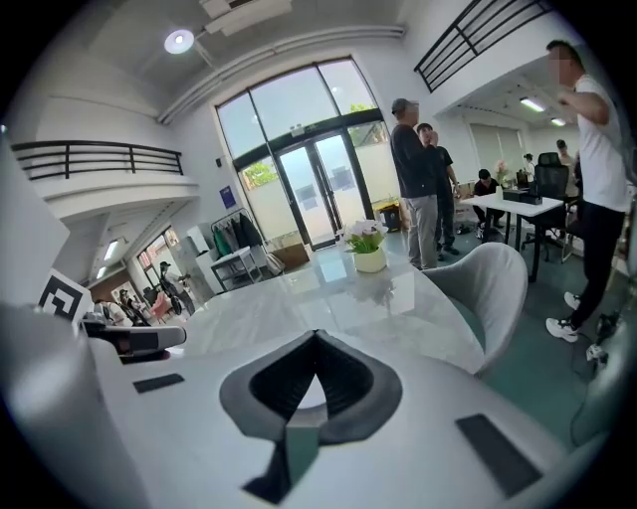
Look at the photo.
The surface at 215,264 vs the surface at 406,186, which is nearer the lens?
the surface at 406,186
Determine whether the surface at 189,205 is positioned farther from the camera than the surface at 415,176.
yes
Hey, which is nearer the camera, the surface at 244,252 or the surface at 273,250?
the surface at 244,252
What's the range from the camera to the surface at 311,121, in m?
2.57 meters
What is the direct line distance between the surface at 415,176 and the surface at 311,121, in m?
2.86 meters
